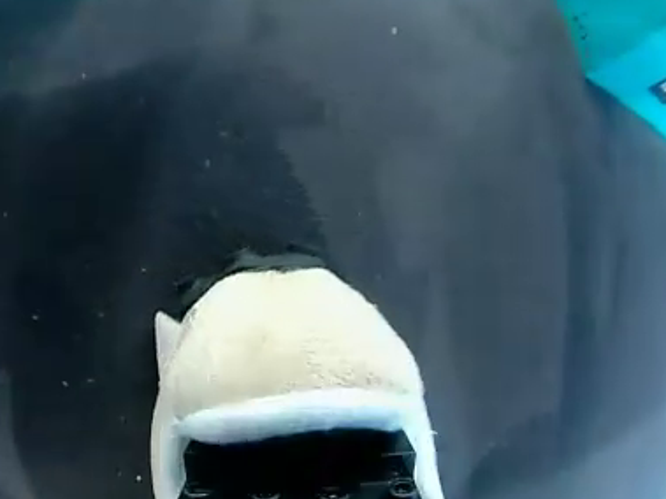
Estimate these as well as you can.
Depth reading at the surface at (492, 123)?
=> 221 mm.
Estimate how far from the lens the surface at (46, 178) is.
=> 141 mm.
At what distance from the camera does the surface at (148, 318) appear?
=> 151 mm.
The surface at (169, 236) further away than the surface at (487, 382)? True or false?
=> False.
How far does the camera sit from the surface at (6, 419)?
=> 120 mm.
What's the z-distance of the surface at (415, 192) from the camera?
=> 197 mm.
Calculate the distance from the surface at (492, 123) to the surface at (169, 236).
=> 208 mm.
